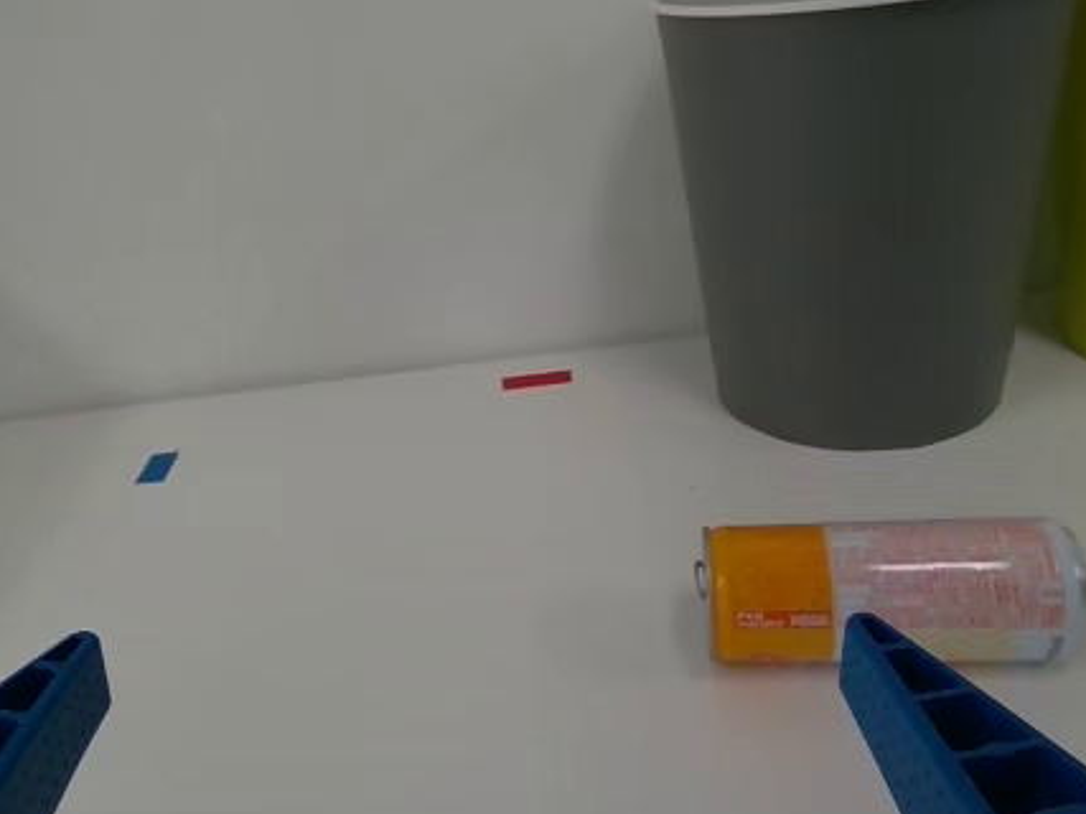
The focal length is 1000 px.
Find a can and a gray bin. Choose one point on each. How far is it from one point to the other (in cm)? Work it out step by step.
Can: pixel (896, 591), depth ≈ 35.8 cm
Gray bin: pixel (871, 225), depth ≈ 46.2 cm
Offset in the image plane ≈ 15.0 cm
Depth offset = 46.2 − 35.8 = 10.4 cm
Distance = √(offset in the image plane² + depth offset²) = √(15.0² + 10.4²) = 18.3 cm
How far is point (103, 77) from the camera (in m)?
0.621
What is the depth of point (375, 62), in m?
0.614
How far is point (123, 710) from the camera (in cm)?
42.5
